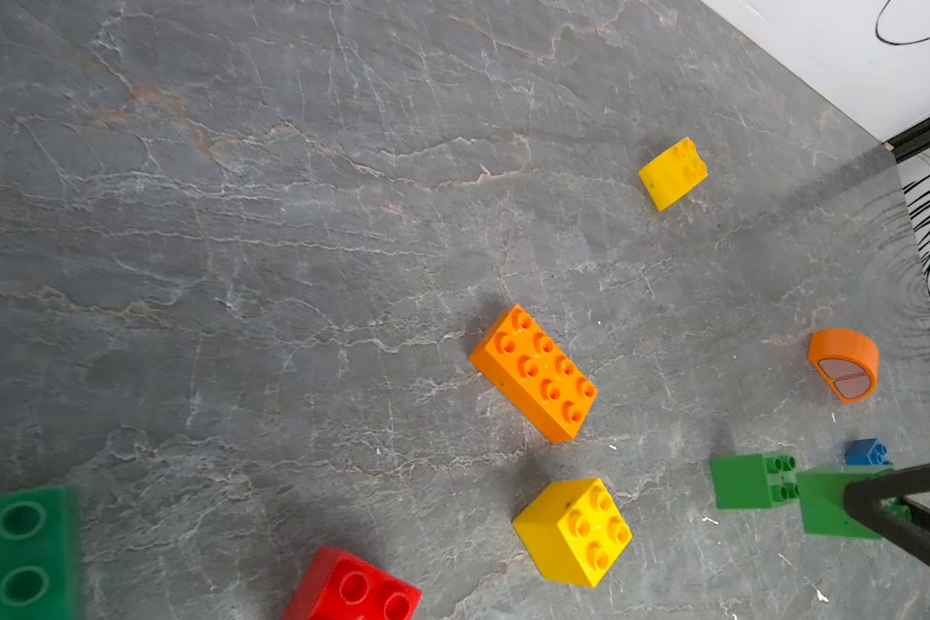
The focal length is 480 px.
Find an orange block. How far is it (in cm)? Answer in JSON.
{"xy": [516, 355], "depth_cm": 23.0}
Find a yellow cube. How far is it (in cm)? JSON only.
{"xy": [572, 529], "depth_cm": 20.0}
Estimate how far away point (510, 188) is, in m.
0.28
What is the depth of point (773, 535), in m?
0.34
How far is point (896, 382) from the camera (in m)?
0.53
